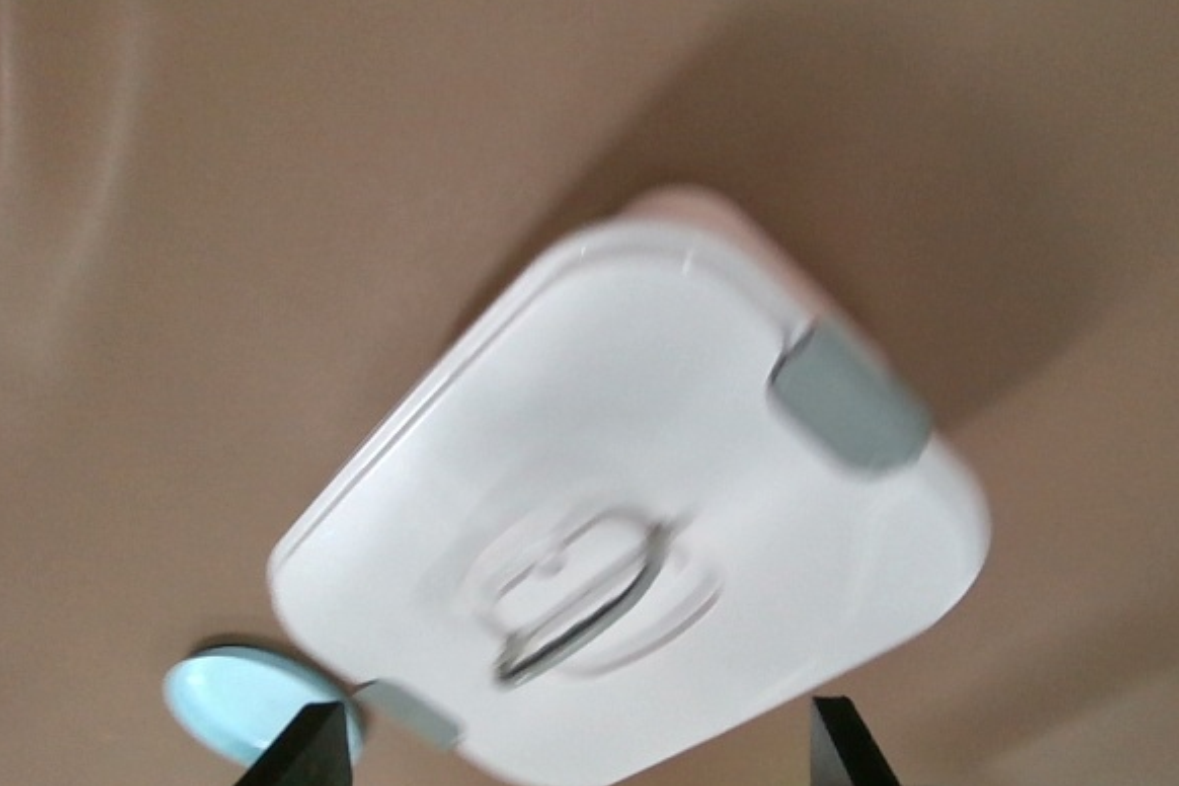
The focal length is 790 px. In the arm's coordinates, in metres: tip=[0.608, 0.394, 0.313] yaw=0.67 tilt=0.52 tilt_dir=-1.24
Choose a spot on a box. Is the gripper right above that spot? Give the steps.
Box: pixel (631, 446)
Going straight down, the gripper lands at: (677, 353)
Error right in the picture ≈ -0.018 m
Error up in the picture ≈ -0.045 m
Picture right, in the arm's axes = (cos(yaw), sin(yaw)) = (cos(0.67), sin(0.67)) = (0.784, 0.621)
Picture up, in the arm's axes = (-sin(yaw), cos(yaw)) = (-0.621, 0.784)
Move = error right × picture right + error up × picture up = -0.018 × (0.784, 0.621) + (-0.045) × (-0.621, 0.784) = (0.014, -0.046) m
Target = tip + move = (0.608, 0.394) + (0.014, -0.046) = (0.622, 0.348) m
Distance to move = √(0.014² + (-0.046)²) = 0.048 m
Lined up (within 0.02 m)? 0.048 ≥ 0.02, so no
